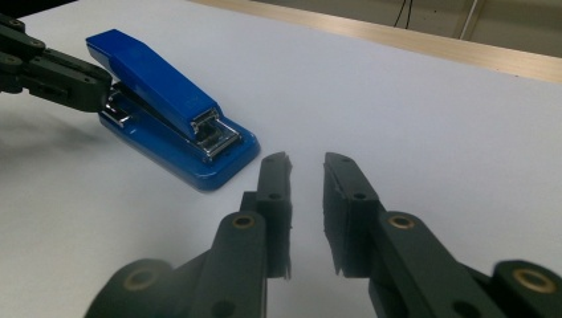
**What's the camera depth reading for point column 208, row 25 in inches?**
~13.8 inches

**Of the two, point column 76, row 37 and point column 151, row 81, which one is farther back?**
point column 76, row 37

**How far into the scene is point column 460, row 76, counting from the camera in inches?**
~9.4 inches

